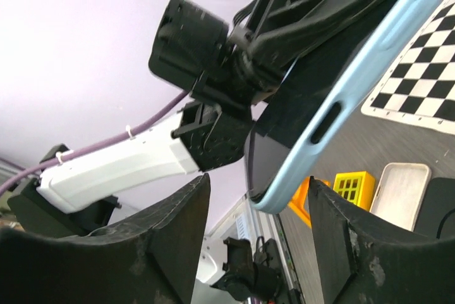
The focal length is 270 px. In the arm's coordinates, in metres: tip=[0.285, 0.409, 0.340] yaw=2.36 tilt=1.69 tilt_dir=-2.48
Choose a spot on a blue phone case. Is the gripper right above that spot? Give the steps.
Blue phone case: pixel (409, 14)
Spot straight below the gripper: (257, 183)
Offset right in the picture ≈ 0.098 m
Offset up in the picture ≈ -0.005 m (measured parallel to the ground, though from here the point appears above the landing spot)
Picture right, in the arm's axes = (cos(yaw), sin(yaw)) = (cos(2.36), sin(2.36)) = (-0.710, 0.704)
Picture up, in the arm's axes = (-sin(yaw), cos(yaw)) = (-0.704, -0.710)
Move = offset right · picture right + offset up · picture up = 0.098 · (-0.710, 0.704) + (-0.005) · (-0.704, -0.710) = (-0.066, 0.073) m
Target = tip + move = (0.285, 0.409) + (-0.066, 0.073) = (0.219, 0.482) m
Distance to move = √((-0.066)² + 0.073²) = 0.098 m
Lined up (within 0.02 m)? 0.098 ≥ 0.02, so no
